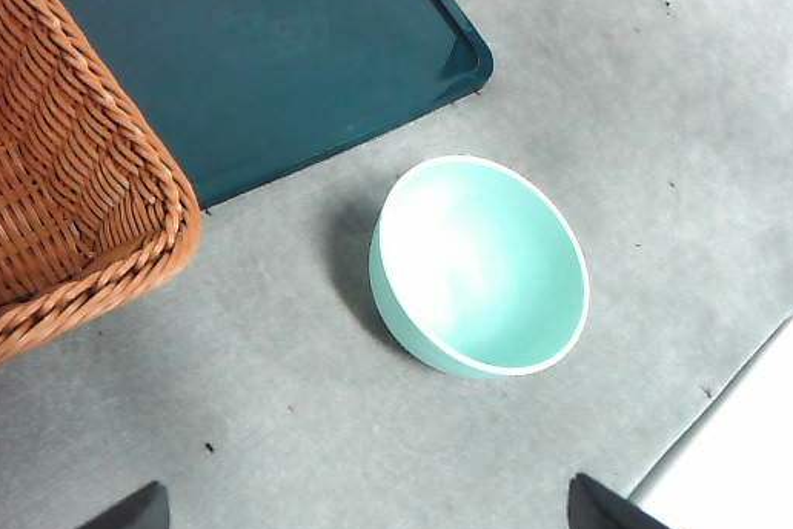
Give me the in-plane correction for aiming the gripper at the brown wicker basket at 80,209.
Left: 132 mm, up: 11 mm.
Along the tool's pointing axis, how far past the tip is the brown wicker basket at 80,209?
About 209 mm.
